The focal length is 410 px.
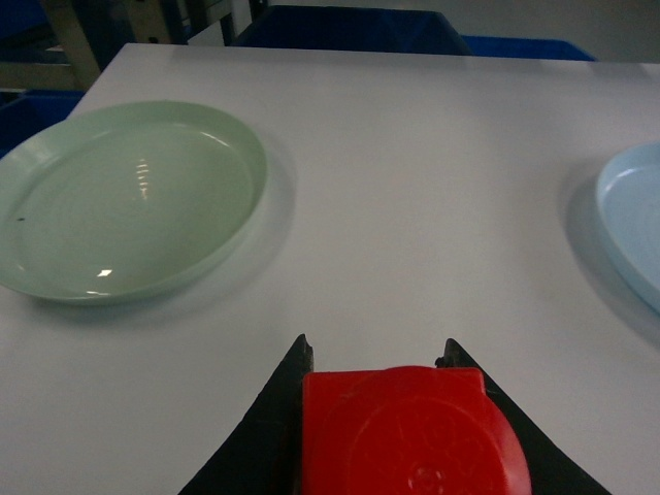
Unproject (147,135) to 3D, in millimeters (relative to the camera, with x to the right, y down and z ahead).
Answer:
(-146, -93, 316)

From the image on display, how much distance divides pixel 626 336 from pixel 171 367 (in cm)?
24.9

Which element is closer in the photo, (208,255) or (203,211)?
(208,255)

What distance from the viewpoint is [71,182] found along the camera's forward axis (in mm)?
285

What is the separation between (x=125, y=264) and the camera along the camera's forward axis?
0.801ft

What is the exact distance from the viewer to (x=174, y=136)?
12.48 inches

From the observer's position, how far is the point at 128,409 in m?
0.199

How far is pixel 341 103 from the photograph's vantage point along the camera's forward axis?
36.4 cm

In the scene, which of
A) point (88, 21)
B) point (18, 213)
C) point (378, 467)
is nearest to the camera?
point (378, 467)

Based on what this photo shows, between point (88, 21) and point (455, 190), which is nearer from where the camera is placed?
point (455, 190)

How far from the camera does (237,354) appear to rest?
21.7 centimetres

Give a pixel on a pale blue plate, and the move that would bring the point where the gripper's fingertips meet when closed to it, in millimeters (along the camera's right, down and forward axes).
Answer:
(634, 228), offset (189, -41, 170)

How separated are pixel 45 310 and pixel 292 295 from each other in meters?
0.138

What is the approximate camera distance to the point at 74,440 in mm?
190

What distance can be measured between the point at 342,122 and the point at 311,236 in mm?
130

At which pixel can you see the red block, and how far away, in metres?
[407,434], 0.060 metres

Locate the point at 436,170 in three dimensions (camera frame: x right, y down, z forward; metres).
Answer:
(0.076, -0.065, 0.312)

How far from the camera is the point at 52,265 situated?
0.797 ft

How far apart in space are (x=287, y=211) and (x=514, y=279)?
0.151 metres
